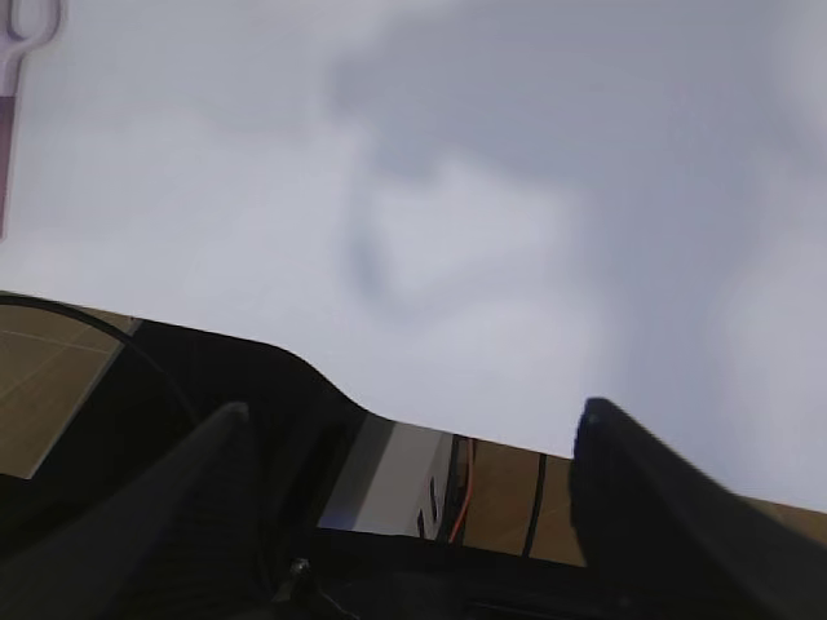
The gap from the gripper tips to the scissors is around 9.7 in.
